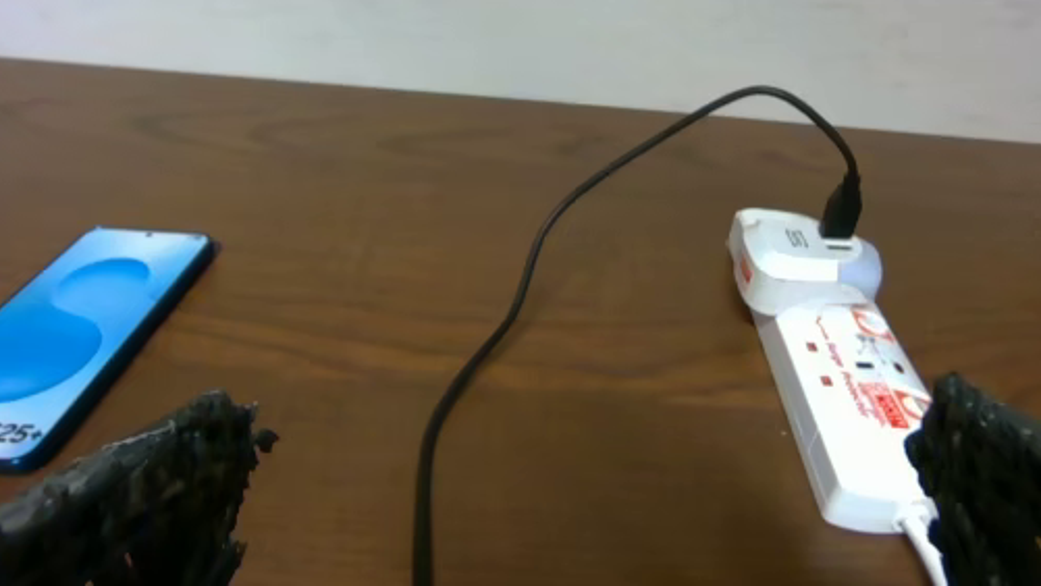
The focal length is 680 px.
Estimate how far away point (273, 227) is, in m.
0.422
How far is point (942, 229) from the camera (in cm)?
47.2
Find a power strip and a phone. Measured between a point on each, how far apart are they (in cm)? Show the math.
Power strip: pixel (855, 395), depth ≈ 29.4 cm
Phone: pixel (5, 395), depth ≈ 28.0 cm
Offset across the image ≈ 36.2 cm
Depth offset = 29.4 - 28.0 = 1.4 cm
Straight-line distance = sqrt(offset across the image^2 + depth offset^2) = sqrt(36.2^2 + 1.4^2) = 36.2 cm
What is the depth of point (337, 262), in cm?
39.5
